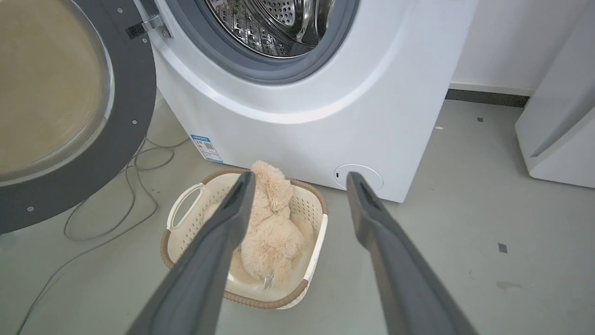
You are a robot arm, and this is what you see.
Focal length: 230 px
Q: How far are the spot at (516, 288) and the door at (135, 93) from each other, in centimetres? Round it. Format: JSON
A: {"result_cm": 83}
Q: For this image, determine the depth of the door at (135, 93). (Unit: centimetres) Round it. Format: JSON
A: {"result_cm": 43}
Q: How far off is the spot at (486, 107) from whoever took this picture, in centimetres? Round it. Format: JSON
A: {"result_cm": 77}
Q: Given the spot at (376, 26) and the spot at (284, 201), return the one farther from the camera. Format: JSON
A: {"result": "spot at (284, 201)"}
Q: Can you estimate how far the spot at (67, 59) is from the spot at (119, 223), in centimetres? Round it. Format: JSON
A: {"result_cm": 51}
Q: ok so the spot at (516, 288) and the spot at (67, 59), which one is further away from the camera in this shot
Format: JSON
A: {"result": "spot at (516, 288)"}
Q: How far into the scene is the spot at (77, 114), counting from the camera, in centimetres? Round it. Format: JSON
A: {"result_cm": 38}
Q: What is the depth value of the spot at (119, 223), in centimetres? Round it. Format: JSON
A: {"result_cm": 67}
